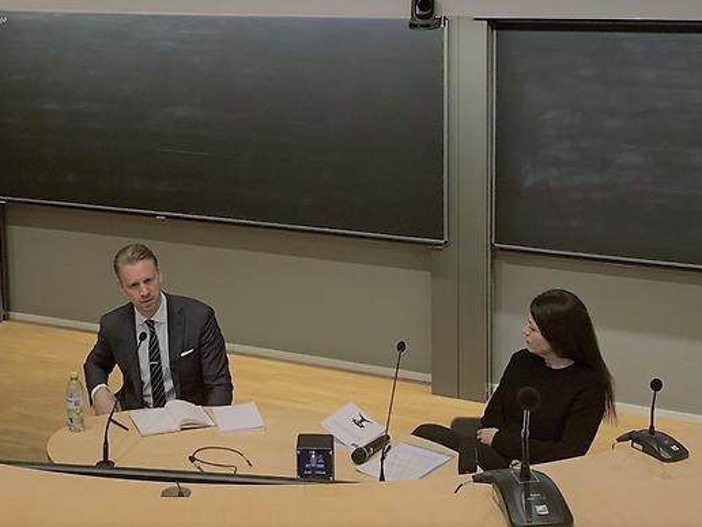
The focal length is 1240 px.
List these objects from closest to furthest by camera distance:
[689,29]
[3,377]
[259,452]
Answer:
[259,452] < [689,29] < [3,377]

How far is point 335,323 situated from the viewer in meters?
7.38

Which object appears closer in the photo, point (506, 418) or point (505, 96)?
point (506, 418)

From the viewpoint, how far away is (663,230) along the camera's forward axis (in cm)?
625

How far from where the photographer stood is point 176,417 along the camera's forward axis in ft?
14.7

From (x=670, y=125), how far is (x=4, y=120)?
13.9ft

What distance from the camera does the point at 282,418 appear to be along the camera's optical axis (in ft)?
15.0

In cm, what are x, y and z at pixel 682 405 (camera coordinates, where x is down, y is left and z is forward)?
(75, -175, 653)

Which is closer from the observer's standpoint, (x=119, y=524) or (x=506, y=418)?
(x=119, y=524)

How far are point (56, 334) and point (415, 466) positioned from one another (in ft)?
14.8

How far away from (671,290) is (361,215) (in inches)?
68.3

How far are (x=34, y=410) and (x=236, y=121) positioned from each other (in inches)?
77.9

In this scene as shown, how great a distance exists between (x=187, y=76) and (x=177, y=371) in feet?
9.14

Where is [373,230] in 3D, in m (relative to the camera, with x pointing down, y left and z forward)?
(-0.18, -0.13, 6.91)

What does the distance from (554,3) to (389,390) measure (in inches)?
172

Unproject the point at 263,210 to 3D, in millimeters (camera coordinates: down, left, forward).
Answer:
(-310, 512, 7235)

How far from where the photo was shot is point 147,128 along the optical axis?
7.49 meters

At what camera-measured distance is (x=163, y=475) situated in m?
3.26

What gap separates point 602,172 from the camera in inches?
249

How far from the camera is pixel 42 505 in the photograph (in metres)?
2.72

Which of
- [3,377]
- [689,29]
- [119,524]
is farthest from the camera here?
[3,377]

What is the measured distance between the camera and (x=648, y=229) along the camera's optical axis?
6.28 metres

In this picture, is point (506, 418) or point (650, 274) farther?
point (650, 274)
